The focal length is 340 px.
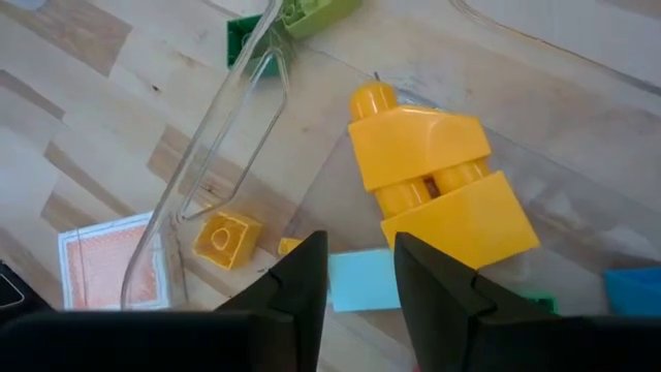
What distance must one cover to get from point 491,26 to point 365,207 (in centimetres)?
13.1

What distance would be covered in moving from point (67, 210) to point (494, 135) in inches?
12.86

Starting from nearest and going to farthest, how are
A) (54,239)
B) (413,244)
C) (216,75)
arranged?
(413,244), (216,75), (54,239)

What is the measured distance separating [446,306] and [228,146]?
0.203 metres

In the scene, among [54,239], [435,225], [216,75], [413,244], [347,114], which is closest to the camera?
[413,244]

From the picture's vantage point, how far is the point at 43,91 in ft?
0.956

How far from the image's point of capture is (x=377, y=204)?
0.208 m

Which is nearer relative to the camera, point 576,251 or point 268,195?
point 576,251

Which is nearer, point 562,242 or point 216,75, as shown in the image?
point 562,242

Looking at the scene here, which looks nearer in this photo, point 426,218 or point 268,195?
point 426,218

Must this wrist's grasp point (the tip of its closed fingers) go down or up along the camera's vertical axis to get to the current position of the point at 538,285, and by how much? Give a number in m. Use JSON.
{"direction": "down", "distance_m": 0.036}

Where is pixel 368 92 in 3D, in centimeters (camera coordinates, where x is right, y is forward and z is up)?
(2.1, 18.5, 5.2)

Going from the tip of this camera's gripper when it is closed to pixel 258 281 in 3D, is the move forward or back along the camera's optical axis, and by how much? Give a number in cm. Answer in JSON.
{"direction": "back", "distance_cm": 3.9}

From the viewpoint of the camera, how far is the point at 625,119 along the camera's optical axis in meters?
0.176

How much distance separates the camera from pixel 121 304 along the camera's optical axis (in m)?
0.232

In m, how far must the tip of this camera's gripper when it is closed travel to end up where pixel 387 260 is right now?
0.083

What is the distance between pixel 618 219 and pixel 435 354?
0.163m

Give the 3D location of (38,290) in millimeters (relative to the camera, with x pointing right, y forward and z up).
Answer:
(-244, 278, -87)

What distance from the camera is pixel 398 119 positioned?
0.174 metres

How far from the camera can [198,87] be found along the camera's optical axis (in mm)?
249

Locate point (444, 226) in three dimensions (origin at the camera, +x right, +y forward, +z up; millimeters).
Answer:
(56, 163, -19)

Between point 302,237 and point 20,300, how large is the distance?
0.780ft

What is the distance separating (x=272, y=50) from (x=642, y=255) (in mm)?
248

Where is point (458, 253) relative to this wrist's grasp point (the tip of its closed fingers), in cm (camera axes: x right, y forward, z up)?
(5.1, 5.1, -1.4)

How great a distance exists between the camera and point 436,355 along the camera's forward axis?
2.92 inches

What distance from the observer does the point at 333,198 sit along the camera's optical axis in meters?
0.216

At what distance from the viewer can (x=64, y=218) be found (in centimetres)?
27.6
